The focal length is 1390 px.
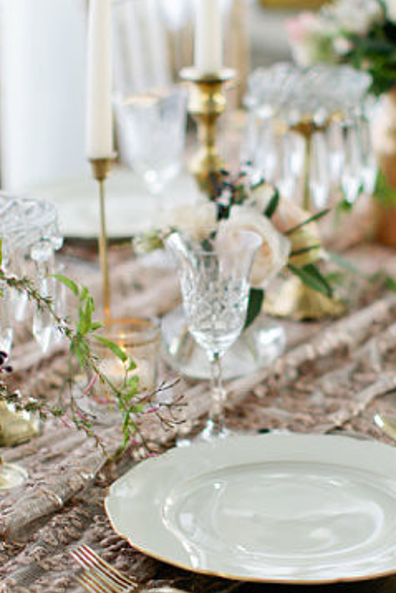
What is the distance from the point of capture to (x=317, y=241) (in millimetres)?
1517

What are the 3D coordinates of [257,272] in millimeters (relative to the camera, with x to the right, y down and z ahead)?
(57, -23, 1340)

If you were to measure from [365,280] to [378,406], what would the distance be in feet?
1.15

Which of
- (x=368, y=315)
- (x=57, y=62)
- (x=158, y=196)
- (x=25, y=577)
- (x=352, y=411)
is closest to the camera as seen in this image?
(x=25, y=577)

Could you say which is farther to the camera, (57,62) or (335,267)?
(57,62)

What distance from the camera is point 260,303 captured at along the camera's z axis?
1.37 meters

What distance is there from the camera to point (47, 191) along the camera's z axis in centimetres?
192

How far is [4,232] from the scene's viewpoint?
126cm

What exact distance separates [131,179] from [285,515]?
3.35 ft

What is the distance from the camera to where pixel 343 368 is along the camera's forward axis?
4.72 feet

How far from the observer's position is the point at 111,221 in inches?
72.2

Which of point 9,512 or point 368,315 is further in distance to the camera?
point 368,315

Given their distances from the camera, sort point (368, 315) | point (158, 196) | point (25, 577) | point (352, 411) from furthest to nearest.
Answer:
point (158, 196) > point (368, 315) > point (352, 411) > point (25, 577)

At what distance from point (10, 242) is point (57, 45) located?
248cm

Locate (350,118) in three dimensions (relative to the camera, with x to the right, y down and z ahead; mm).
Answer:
(176, -205, 1614)

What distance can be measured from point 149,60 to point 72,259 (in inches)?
36.8

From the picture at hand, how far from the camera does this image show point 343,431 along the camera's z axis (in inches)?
50.6

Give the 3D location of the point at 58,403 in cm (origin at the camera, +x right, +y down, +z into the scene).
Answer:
(-13, 10, 134)

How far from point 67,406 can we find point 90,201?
0.62m

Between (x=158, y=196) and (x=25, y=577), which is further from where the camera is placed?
(x=158, y=196)

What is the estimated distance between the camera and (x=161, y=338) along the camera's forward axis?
140cm

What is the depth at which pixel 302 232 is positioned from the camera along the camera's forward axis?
4.96ft

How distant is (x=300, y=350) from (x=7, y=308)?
37 cm
